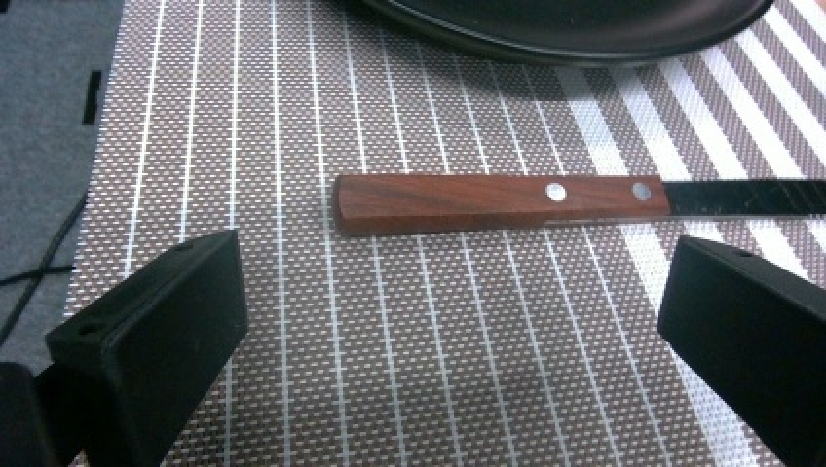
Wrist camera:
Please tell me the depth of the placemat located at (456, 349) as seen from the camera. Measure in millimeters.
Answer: 108 mm
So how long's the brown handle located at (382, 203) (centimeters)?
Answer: 10.2 cm
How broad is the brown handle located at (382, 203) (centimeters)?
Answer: 1.5 cm
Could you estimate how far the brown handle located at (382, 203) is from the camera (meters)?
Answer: 0.115 m
